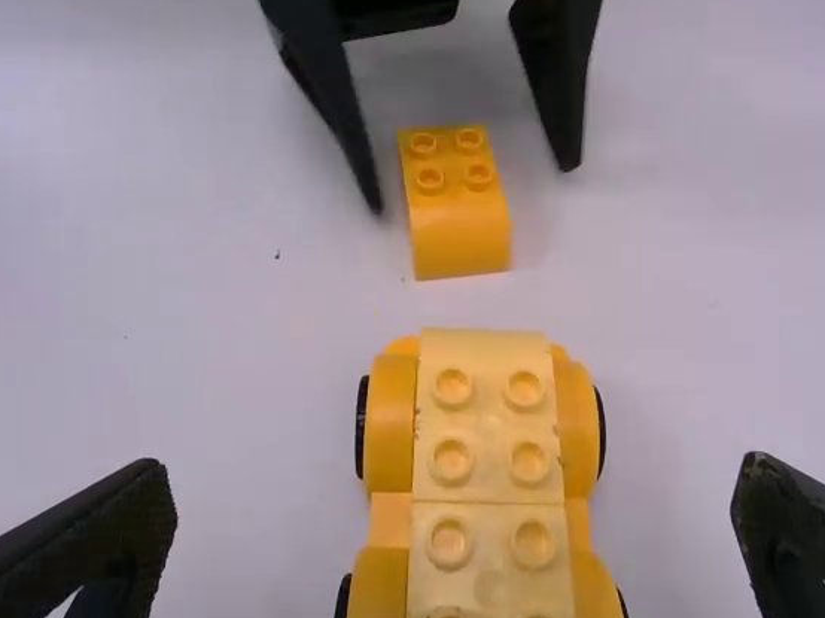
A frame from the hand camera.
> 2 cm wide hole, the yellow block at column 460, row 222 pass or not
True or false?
false
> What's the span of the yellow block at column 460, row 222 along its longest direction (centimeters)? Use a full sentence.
The estimate for the length of the yellow block at column 460, row 222 is 5 cm.
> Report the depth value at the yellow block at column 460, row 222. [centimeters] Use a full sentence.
The photo places the yellow block at column 460, row 222 at a depth of 19 cm.
